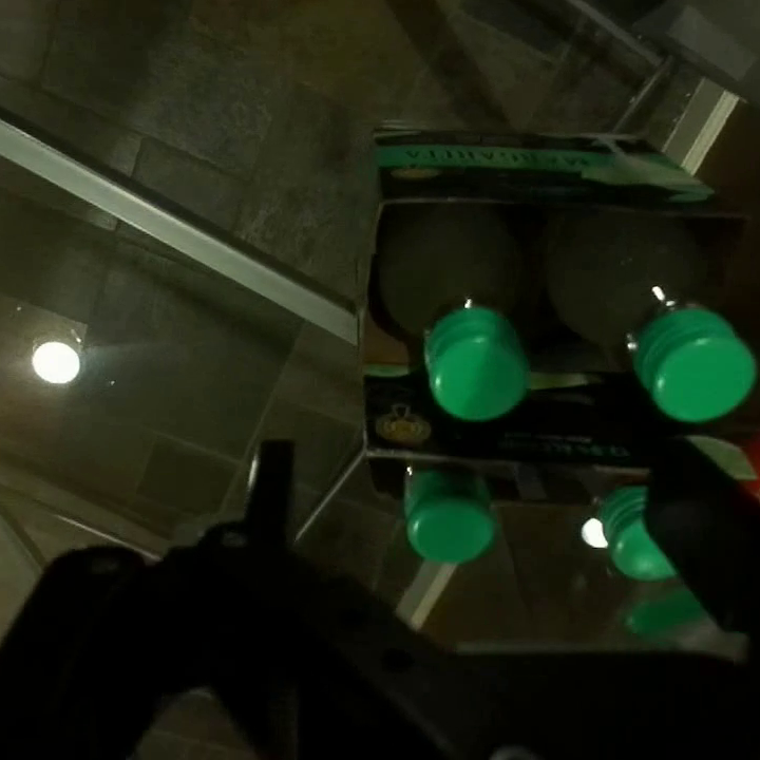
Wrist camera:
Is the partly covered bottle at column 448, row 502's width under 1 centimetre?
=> no
